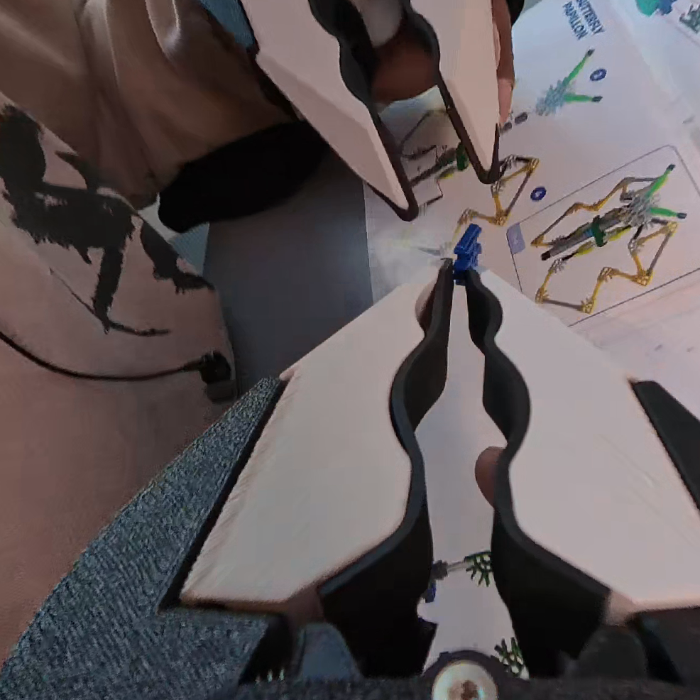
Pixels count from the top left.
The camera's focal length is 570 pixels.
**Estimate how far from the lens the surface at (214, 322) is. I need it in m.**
I'd say 0.300m.

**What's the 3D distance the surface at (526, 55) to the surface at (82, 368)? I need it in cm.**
23.6cm

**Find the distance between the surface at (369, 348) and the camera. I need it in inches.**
Its depth is about 4.1in.

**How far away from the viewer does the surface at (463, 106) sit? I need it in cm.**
Somewhere near 14.5cm.

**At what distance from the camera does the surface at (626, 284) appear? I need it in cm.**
Its depth is about 17.9cm.

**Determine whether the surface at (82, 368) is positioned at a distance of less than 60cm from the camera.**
Yes

